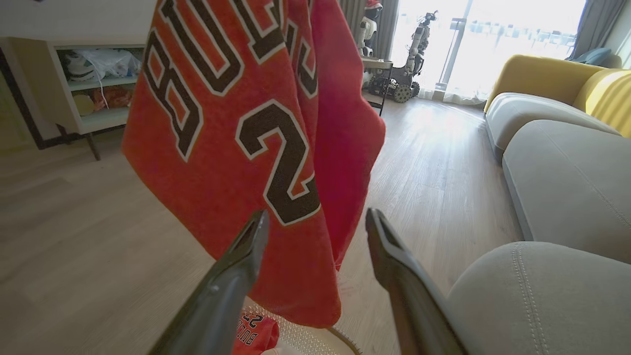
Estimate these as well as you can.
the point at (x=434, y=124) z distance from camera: 236.0 cm
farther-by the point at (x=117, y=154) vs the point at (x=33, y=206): 37.4 cm
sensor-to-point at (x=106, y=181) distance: 104.1 cm
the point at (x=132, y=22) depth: 138.1 cm
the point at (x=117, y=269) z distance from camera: 67.4 cm
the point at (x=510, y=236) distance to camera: 96.6 cm
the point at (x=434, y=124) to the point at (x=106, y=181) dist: 248.9 cm
